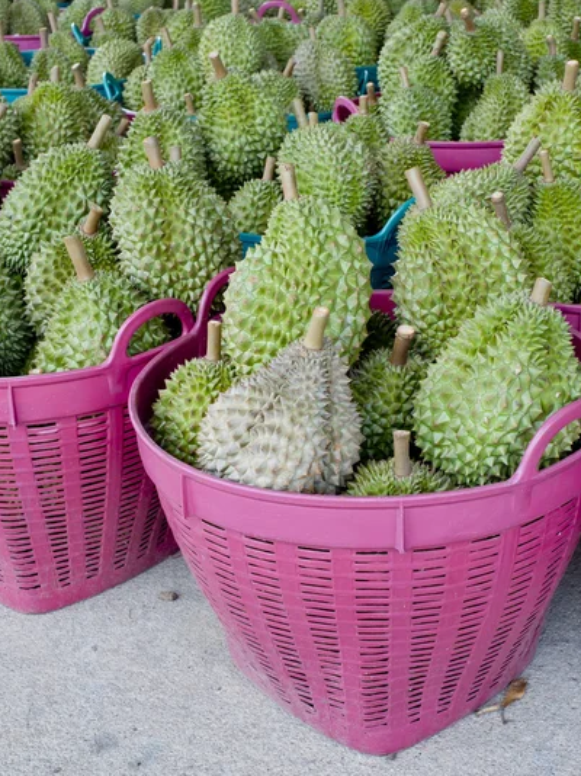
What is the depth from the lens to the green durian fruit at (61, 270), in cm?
270.5
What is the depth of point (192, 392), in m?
2.270
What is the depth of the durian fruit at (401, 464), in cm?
204.9
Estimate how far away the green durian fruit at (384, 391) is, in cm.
227.3
